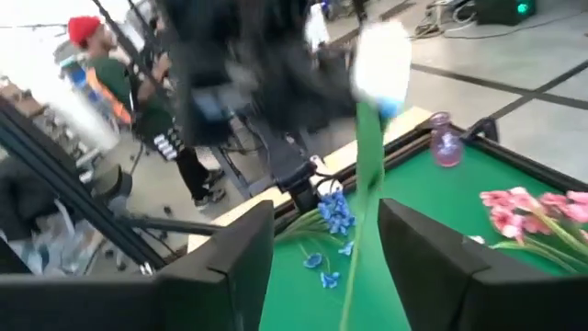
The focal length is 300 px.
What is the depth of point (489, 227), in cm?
47.1
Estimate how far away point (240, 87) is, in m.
0.211
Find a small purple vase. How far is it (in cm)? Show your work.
Pixel: (445, 142)
Endpoints: (446, 112), (446, 166)
Apparent span = 166 - 112 = 54 px
True span: about 11.0 cm
Depth = focal length * true span / apparent span = 300 * 11.0 / 54 = 61.1 cm
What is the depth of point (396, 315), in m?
0.432
